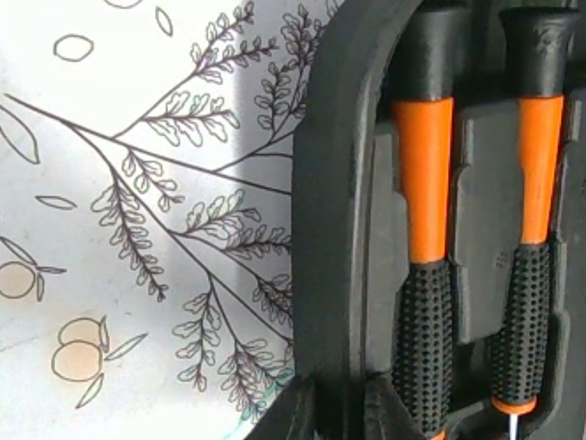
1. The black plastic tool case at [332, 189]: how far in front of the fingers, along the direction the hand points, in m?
0.013 m
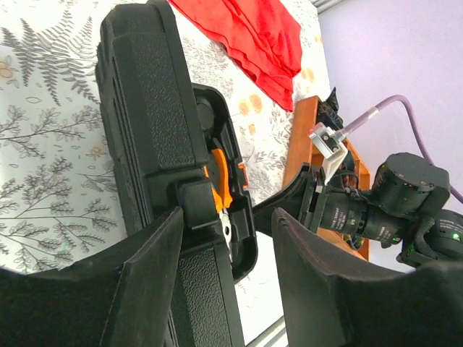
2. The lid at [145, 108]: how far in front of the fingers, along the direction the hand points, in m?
0.035 m
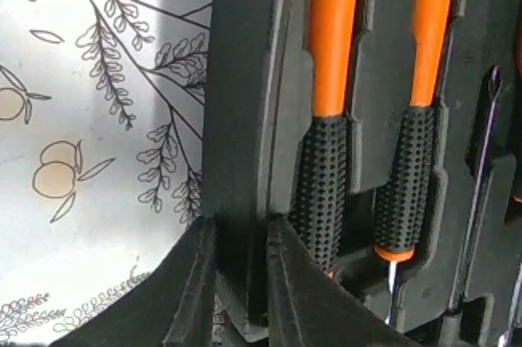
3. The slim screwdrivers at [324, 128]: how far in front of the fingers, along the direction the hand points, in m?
0.012 m
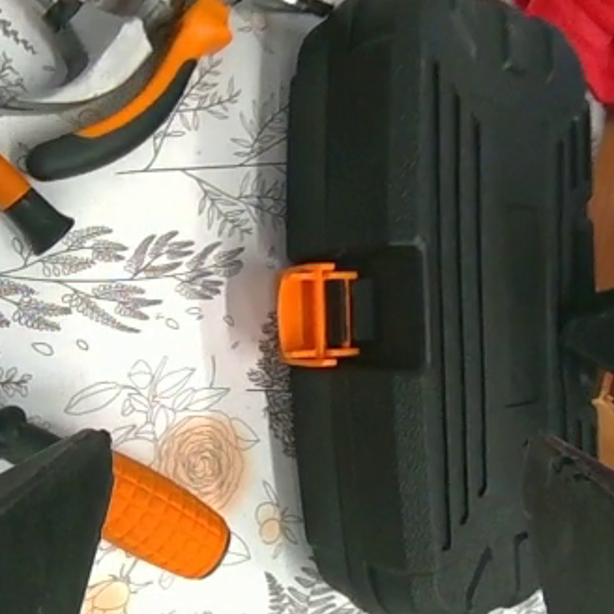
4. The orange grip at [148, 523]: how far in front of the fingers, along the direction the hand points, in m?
0.024 m
